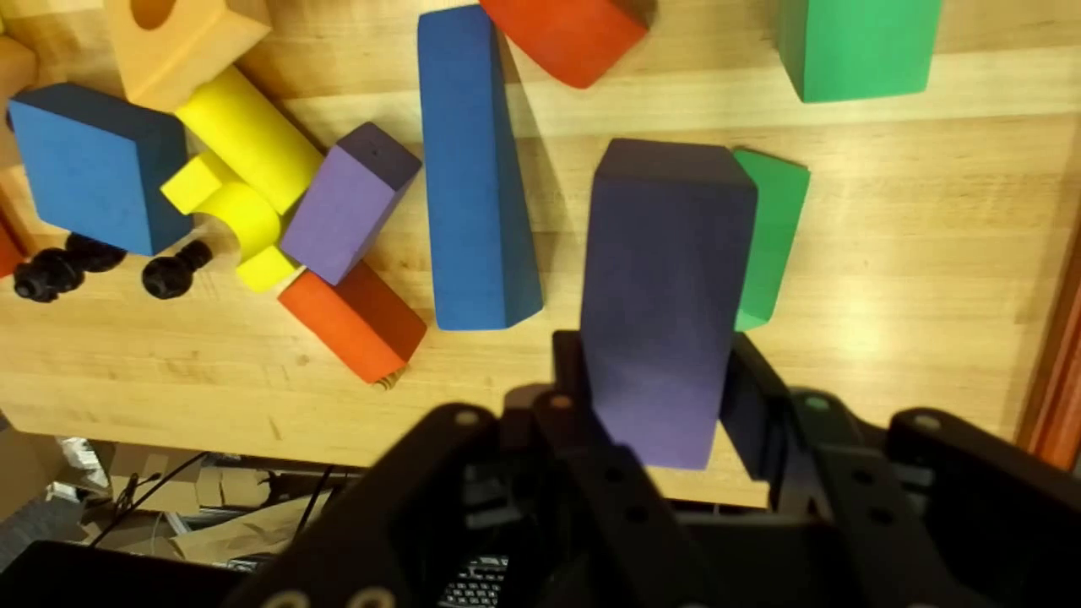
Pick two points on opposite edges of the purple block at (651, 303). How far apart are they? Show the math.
True size: about 3.6 cm
Edge pixels: (582, 296), (735, 312)
Size in pixels = sqrt((735 - 582)^2 + (312 - 296)^2) = 154 px
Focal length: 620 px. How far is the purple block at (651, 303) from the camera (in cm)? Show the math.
Depth = focal length * true size / size in pixels = 620 * 3.6 / 154 = 14.5 cm
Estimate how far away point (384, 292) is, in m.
0.38
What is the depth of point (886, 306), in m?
0.32
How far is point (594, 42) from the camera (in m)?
0.25
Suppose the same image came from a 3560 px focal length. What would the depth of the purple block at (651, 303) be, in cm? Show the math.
Depth = focal length * true size / size in pixels = 3560 * 3.6 / 154 = 83.2 cm
